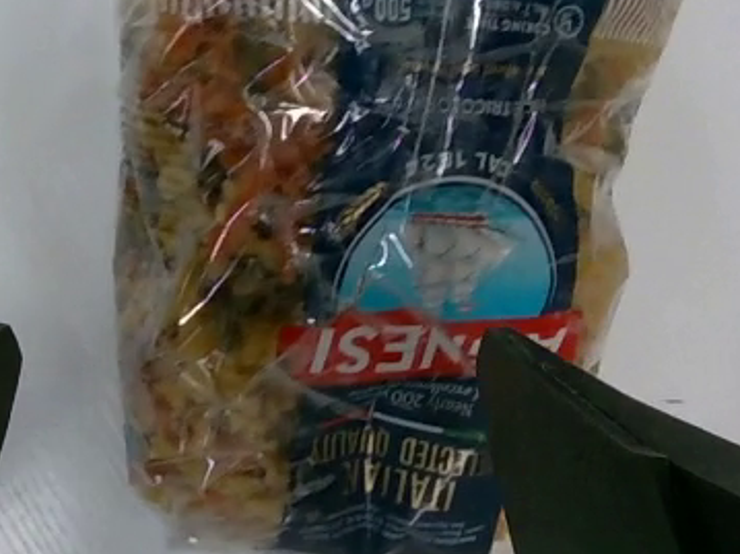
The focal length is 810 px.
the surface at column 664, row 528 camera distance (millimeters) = 84
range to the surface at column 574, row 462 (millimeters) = 107
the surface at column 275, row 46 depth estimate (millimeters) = 150
